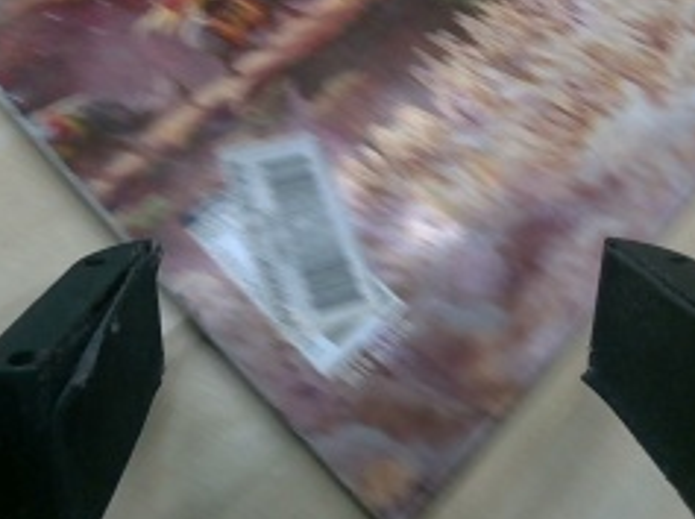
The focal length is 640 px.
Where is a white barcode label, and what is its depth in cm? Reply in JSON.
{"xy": [274, 233], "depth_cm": 12.0}
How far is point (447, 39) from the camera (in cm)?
14.5
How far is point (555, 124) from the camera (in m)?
0.14
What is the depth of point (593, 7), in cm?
15.6
